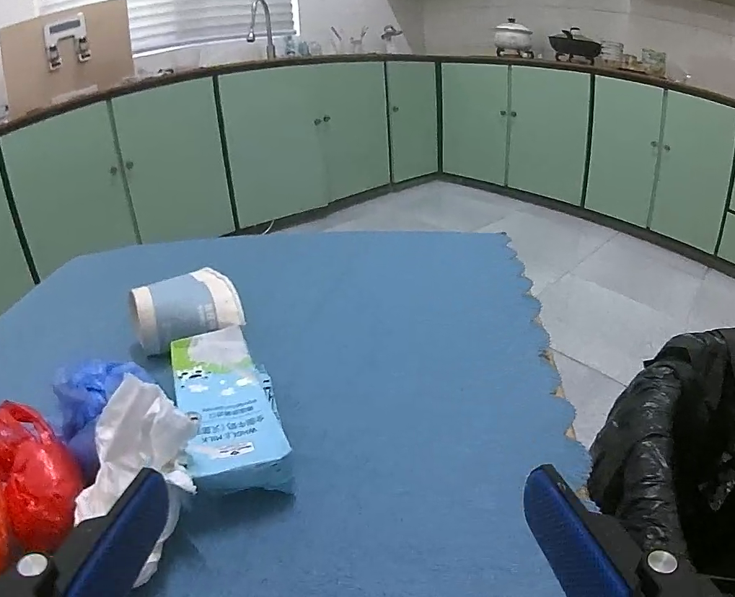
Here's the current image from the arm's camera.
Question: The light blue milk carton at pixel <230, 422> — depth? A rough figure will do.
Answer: Approximately 8 in.

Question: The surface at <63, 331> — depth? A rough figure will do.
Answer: Approximately 14 in.

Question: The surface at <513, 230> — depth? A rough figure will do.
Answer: Approximately 75 in.

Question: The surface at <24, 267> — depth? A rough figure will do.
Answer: Approximately 50 in.

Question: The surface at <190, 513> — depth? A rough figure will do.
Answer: Approximately 7 in.

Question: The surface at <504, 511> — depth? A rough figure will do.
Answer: Approximately 7 in.

